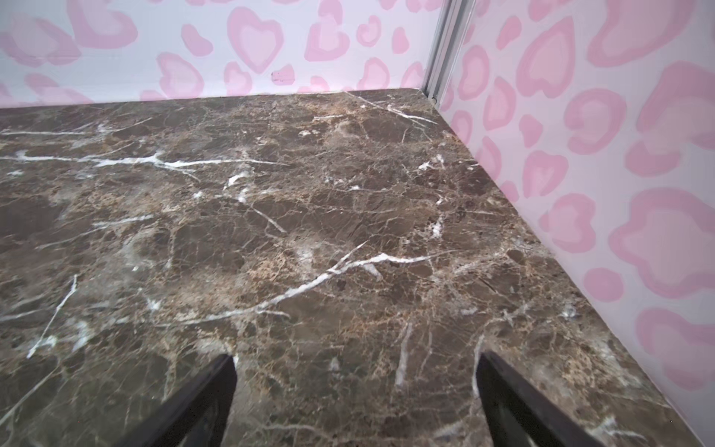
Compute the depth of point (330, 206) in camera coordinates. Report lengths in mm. 257
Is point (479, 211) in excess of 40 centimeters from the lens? No.
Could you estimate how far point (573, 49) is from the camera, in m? 0.262
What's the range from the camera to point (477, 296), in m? 0.214
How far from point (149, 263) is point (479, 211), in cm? 31.3
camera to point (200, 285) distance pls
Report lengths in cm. 19.8
